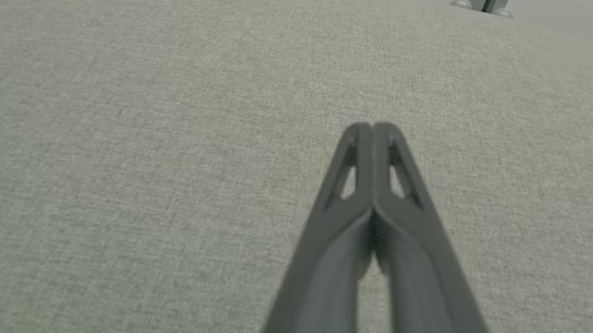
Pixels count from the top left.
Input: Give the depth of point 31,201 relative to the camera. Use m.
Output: 0.226 meters, roughly.
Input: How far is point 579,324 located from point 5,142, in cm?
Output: They're about 27.5 centimeters apart.
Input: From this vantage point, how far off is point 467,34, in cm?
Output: Depth: 36.8 centimeters.
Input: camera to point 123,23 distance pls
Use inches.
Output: Its depth is about 12.9 inches.
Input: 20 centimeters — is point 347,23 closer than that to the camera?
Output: No.
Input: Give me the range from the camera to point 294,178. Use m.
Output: Around 0.239 meters.
